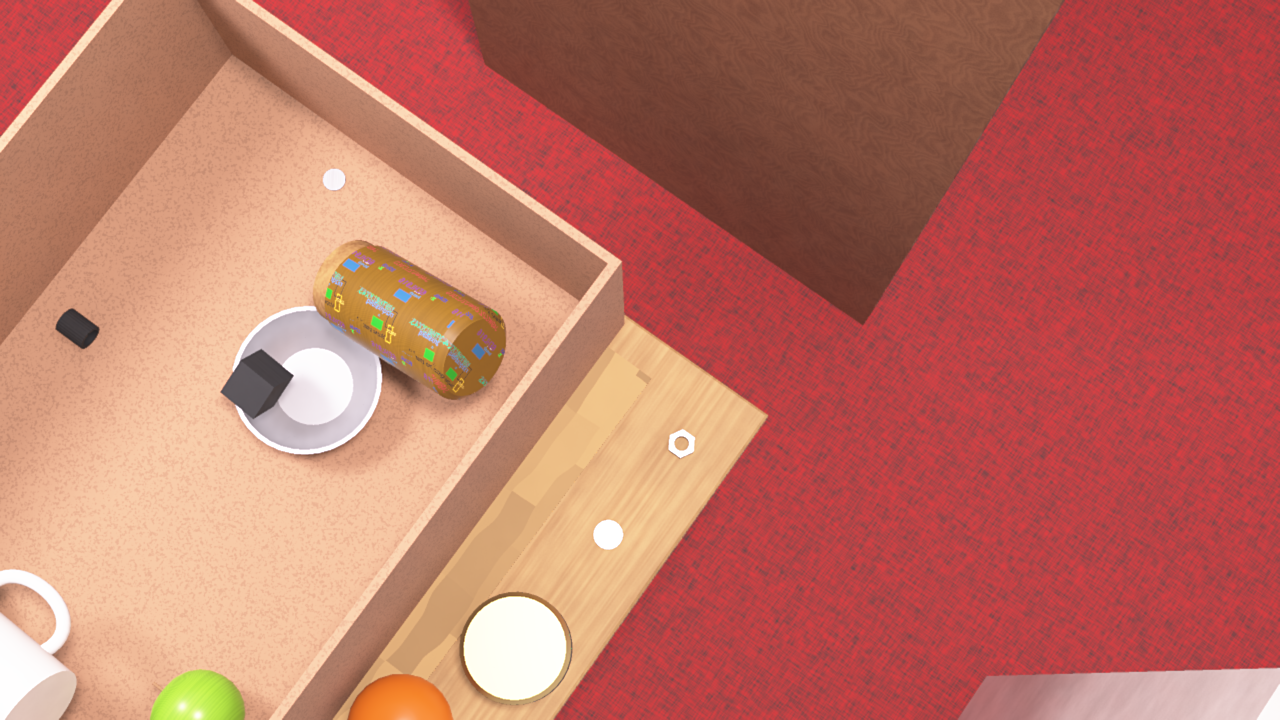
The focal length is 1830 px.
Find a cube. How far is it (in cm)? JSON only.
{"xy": [256, 383], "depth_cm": 138.7}
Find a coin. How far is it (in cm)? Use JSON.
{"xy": [608, 534], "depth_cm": 143.8}
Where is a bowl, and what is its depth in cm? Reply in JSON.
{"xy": [317, 385], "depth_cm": 145.3}
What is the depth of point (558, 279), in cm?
144.2
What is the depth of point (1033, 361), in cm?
218.5
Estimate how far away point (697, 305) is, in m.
2.20
